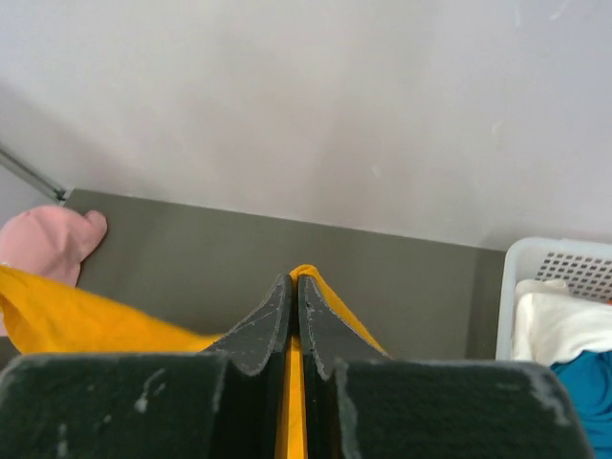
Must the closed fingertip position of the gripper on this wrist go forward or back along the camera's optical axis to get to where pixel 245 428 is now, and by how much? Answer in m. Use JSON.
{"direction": "back", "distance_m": 0.107}

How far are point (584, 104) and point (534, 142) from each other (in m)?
0.058

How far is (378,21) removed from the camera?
317mm

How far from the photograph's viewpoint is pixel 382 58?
34.8 cm

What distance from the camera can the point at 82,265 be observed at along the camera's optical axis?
74.6cm

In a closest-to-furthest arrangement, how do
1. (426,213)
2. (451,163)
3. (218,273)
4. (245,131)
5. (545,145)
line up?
(545,145), (451,163), (245,131), (426,213), (218,273)

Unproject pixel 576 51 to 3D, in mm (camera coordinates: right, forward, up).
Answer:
(214, 293, 144)

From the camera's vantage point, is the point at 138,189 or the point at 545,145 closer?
the point at 545,145

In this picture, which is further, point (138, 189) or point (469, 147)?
point (138, 189)

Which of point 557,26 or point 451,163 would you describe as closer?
point 557,26

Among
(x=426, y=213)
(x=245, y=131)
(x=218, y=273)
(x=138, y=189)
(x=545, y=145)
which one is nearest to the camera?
(x=545, y=145)

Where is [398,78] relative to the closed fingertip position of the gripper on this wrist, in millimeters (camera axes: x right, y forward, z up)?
(94, 214, 170)

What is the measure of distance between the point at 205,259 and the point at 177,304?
93 millimetres

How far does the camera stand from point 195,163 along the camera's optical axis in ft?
2.002

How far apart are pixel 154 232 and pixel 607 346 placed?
0.720 m

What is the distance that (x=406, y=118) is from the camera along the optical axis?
403 mm

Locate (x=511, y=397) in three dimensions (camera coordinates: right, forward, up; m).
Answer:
(0.018, 0.032, -0.014)

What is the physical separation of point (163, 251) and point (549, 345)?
631mm

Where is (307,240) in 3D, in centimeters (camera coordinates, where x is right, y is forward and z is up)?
(0.3, 66.5, -1.4)

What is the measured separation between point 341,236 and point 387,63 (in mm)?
346

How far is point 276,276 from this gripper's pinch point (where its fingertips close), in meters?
0.500

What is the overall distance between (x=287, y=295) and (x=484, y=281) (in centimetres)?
53.1

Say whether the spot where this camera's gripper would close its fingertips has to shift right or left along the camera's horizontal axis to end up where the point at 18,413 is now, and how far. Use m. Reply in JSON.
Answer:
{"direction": "left", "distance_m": 0.020}

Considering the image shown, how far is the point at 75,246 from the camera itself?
71.5cm

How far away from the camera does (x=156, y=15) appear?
1.229 ft

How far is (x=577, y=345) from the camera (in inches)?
14.87

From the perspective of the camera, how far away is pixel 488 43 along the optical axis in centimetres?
30.7
